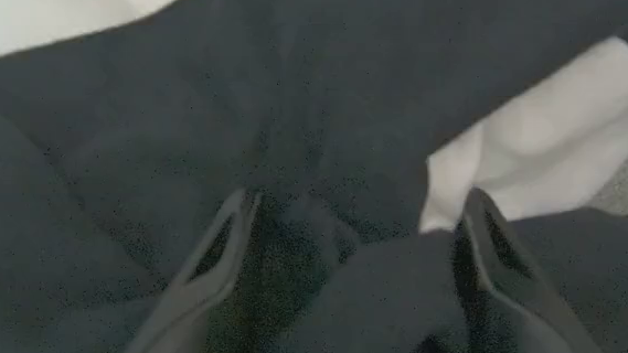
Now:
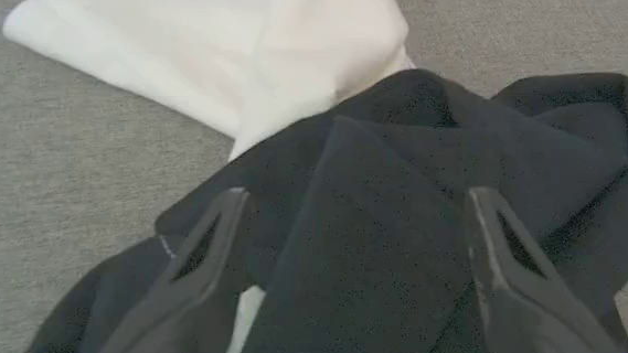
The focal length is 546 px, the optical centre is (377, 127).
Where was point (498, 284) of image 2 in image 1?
on the gripper
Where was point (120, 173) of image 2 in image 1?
out of view
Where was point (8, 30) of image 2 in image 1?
out of view
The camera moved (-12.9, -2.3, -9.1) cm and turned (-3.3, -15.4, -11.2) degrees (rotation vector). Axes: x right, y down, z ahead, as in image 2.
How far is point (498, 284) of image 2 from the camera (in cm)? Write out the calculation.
In image 1: it moves with the camera, so can't triangulate
Depth ≈ 8.2 cm
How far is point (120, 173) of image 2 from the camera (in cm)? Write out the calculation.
In image 1: out of view, so can't triangulate
Depth ≈ 19.7 cm
